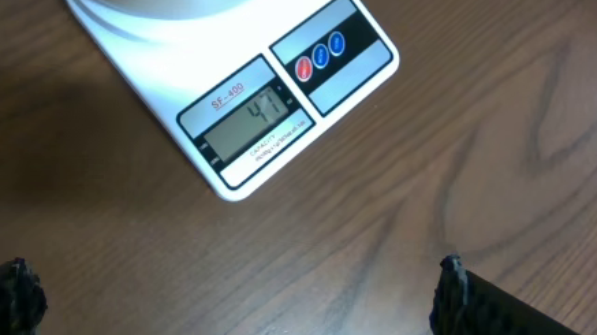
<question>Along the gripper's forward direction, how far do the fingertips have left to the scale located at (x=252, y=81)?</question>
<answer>Roughly 19 centimetres.</answer>
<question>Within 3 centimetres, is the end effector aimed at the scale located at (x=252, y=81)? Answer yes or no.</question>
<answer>Yes</answer>
